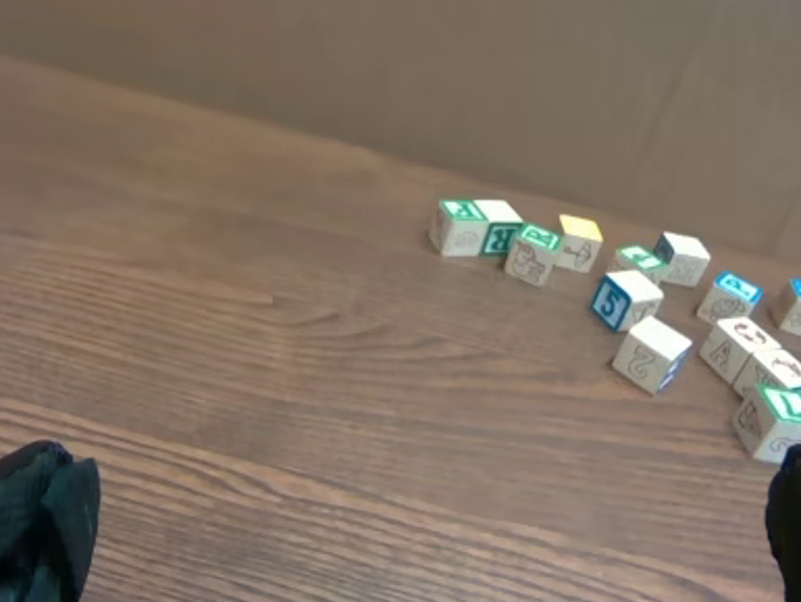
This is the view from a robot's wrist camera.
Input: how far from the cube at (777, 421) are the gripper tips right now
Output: Estimated at 340 mm.
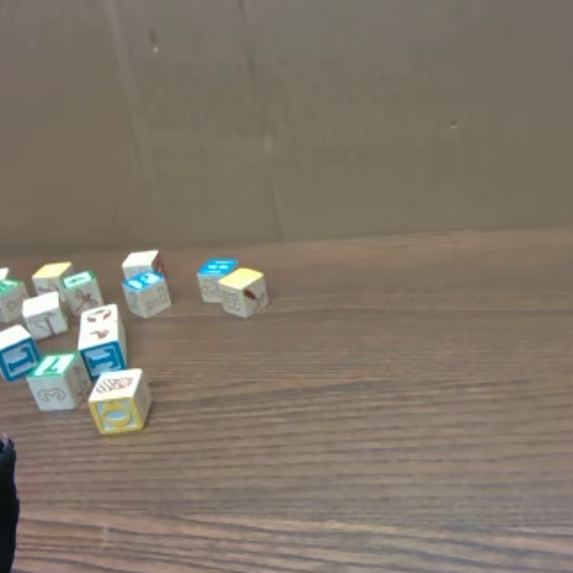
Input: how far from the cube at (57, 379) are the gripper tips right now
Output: Estimated at 371 mm.
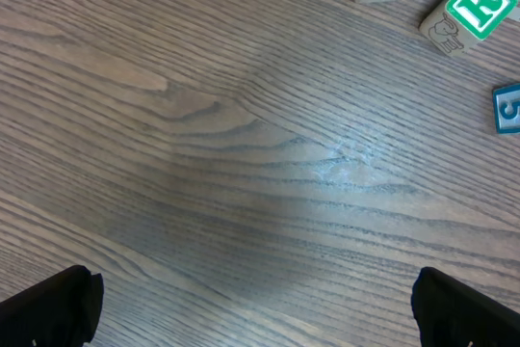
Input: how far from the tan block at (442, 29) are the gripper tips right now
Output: Estimated at 199 mm.
